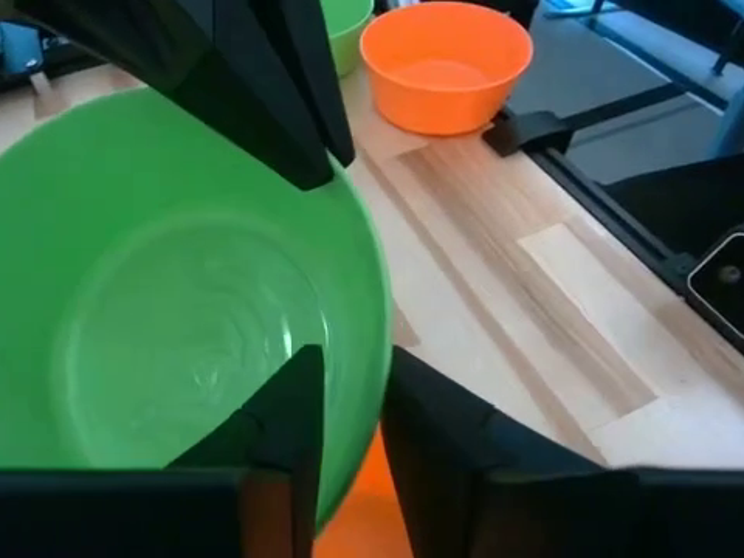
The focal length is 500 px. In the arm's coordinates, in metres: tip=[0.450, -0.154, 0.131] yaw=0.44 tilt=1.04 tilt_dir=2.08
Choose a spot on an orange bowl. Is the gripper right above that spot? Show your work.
Orange bowl: pixel (447, 48)
Going straight down, the gripper lands at: (372, 528)
Error right in the image ≈ 0.089 m
Error up in the image ≈ 0.343 m
Image right, in the arm's axes = (cos(yaw), sin(yaw)) = (cos(0.44), sin(0.44)) = (0.905, 0.426)
Image up, in the arm's axes = (-sin(yaw), cos(yaw)) = (-0.426, 0.905)
Move = error right × image right + error up × image up = 0.089 × (0.905, 0.426) + 0.343 × (-0.426, 0.905) = (-0.066, 0.348) m
New position = tip + move = (0.450, -0.154) + (-0.066, 0.348) = (0.384, 0.194) m
Length of the move = √((-0.066)² + 0.348²) = 0.354 m
Lined up (within 0.02 m)? 0.354 ≥ 0.02, so no
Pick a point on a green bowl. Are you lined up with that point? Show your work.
Green bowl: pixel (137, 270)
Going straight down, the gripper lands at: (372, 528)
Error right in the image ≈ -0.065 m
Error up in the image ≈ 0.048 m
Image right, in the arm's axes = (cos(yaw), sin(yaw)) = (cos(0.44), sin(0.44)) = (0.905, 0.426)
Image up, in the arm's axes = (-sin(yaw), cos(yaw)) = (-0.426, 0.905)
Move = error right × image right + error up × image up = -0.065 × (0.905, 0.426) + 0.048 × (-0.426, 0.905) = (-0.079, 0.016) m
New position = tip + move = (0.450, -0.154) + (-0.079, 0.016) = (0.371, -0.138) m
Length of the move = √((-0.079)² + 0.016²) = 0.081 m
Lined up (within 0.02 m)? 0.081 ≥ 0.02, so no
